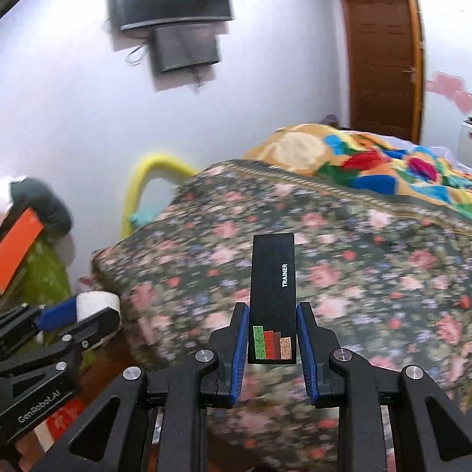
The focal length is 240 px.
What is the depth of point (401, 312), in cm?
36.5
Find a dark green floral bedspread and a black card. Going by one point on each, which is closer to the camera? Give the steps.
Dark green floral bedspread: pixel (409, 281), depth ≈ 40.7 cm
Black card: pixel (272, 330), depth ≈ 10.9 cm
Depths: 10.9 < 40.7
Closer to the camera: black card
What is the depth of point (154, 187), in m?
1.181
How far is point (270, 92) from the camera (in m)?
1.534
